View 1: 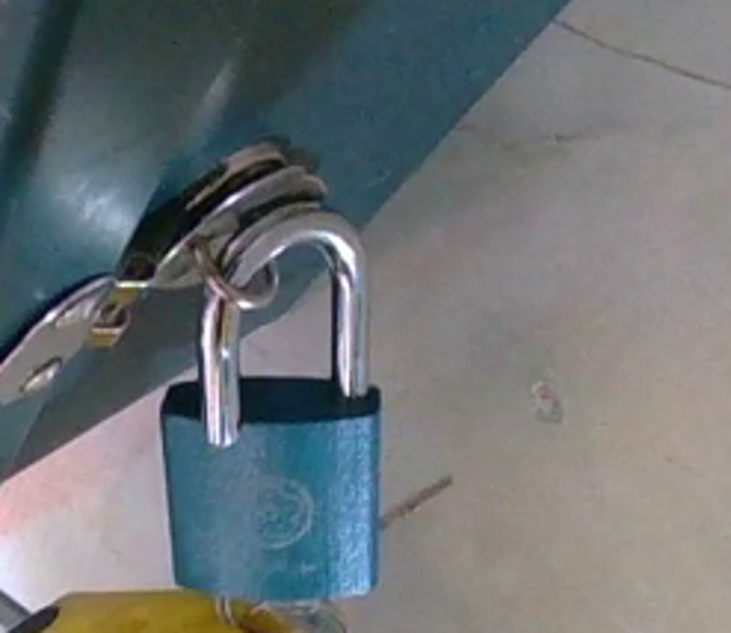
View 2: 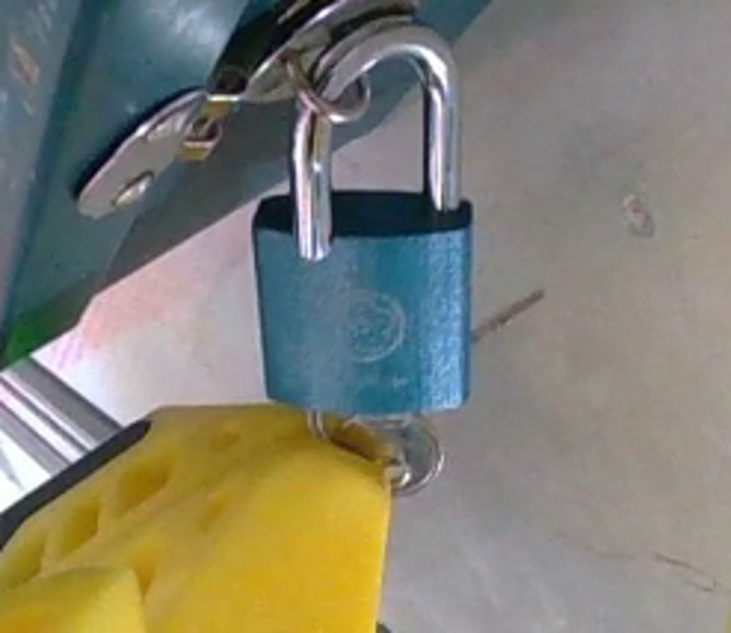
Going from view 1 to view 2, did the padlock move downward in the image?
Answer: no
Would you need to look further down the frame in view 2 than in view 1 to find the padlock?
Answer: no
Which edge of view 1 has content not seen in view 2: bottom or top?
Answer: top
